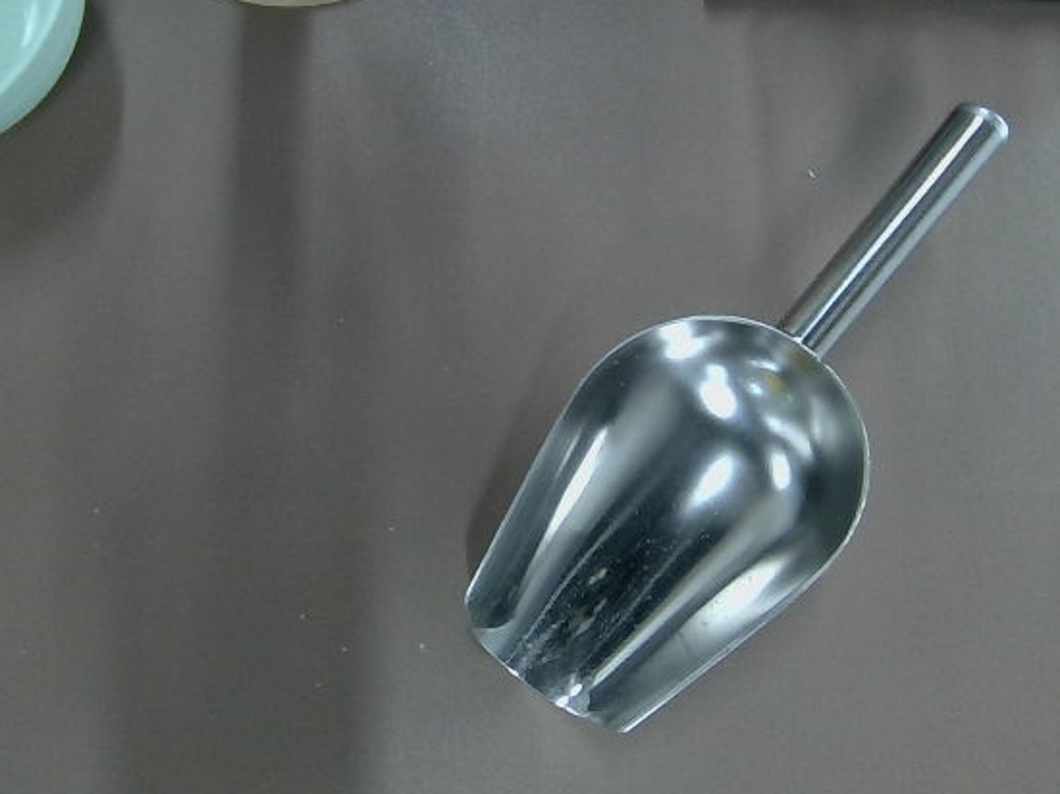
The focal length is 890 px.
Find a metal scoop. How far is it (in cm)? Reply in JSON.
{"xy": [690, 494], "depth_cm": 29.9}
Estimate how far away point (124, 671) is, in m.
0.316
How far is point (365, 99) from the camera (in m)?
0.336
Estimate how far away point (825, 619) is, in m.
0.320
